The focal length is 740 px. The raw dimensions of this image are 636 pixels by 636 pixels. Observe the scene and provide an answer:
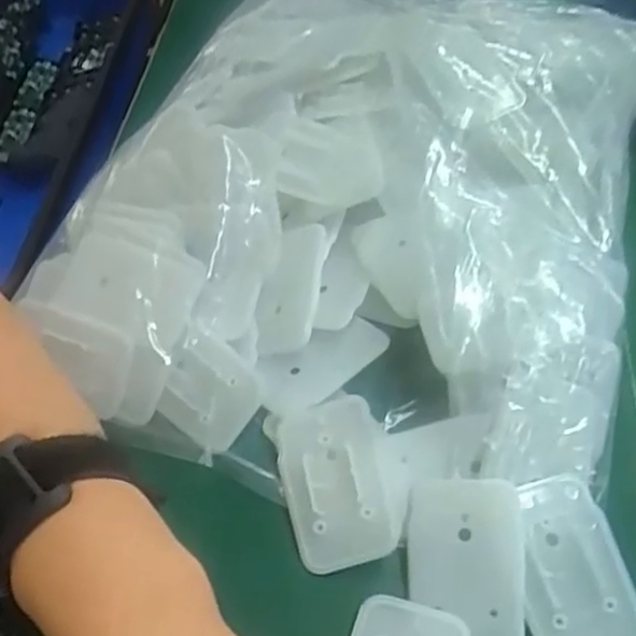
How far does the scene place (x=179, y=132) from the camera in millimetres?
376

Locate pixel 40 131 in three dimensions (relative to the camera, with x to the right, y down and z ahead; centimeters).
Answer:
(-25.5, -17.1, 69.1)

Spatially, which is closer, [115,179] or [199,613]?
[199,613]

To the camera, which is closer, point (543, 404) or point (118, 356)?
point (543, 404)

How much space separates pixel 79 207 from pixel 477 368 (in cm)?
21.2

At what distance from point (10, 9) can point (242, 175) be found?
0.58 metres

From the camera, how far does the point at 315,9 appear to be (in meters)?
0.42

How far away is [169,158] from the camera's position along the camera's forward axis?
373 mm

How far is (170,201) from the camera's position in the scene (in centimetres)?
36.5

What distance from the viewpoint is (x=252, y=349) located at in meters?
0.35

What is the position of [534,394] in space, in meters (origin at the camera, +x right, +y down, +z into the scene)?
(0.089, 0.032, 0.306)

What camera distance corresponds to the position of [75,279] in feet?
1.17

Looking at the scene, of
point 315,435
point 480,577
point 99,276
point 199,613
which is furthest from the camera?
point 99,276

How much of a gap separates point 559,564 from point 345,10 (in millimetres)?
303

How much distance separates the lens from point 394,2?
1.385 ft

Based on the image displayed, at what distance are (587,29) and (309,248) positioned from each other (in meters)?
0.19

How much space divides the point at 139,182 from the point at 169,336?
3.35 inches

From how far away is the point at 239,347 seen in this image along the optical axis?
0.34m

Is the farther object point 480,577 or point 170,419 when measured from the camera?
point 170,419

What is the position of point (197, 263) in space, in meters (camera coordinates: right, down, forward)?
(-0.055, -0.025, 0.343)

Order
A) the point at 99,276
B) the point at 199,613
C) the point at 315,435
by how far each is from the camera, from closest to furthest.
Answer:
the point at 199,613
the point at 315,435
the point at 99,276

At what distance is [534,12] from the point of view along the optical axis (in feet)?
1.32
